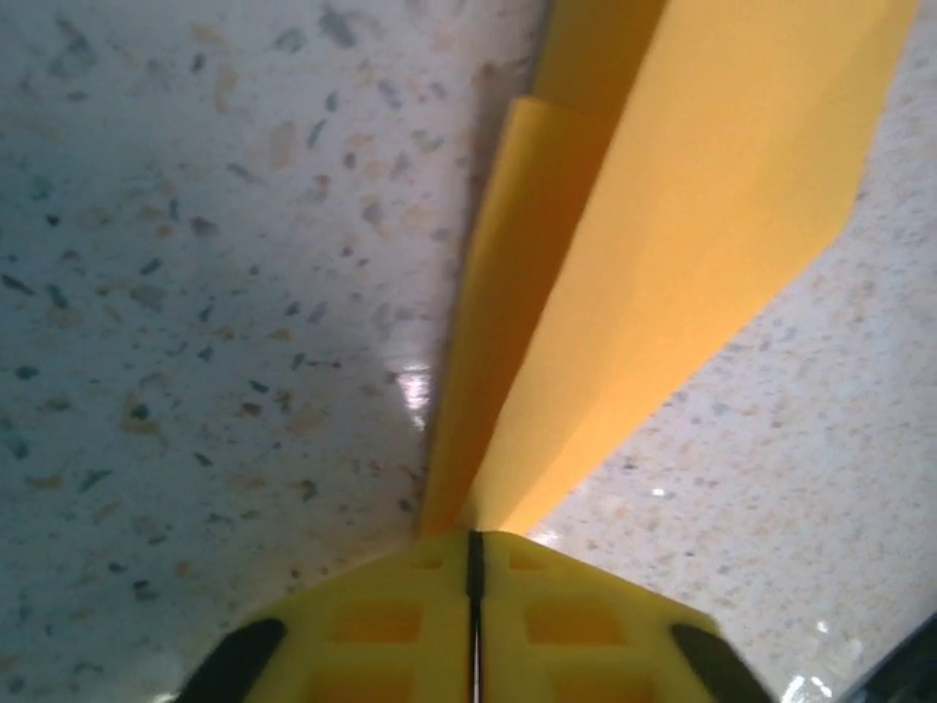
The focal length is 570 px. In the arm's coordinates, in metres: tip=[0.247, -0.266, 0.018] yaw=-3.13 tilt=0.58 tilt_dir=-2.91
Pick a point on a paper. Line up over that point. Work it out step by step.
Paper: at (678, 167)
Going straight down, the gripper lands at: (449, 531)
Error right in the image ≈ 0.039 m
Error up in the image ≈ 0.061 m
Image right, in the arm's axes = (cos(yaw), sin(yaw)) = (cos(-3.13), sin(-3.13)) = (-1.000, -0.012)
Image up, in the arm's axes = (-sin(yaw), cos(yaw)) = (0.012, -1.000)
Move = error right × image right + error up × image up = 0.039 × (-1.000, -0.012) + 0.061 × (0.012, -1.000) = (-0.038, -0.061) m
Target = tip + move = (0.247, -0.266) + (-0.038, -0.061) = (0.209, -0.327) m
Length of the move = √((-0.038)² + (-0.061)²) = 0.072 m
Lined up before moving (within 0.02 m)? 0.072 ≥ 0.02, so no
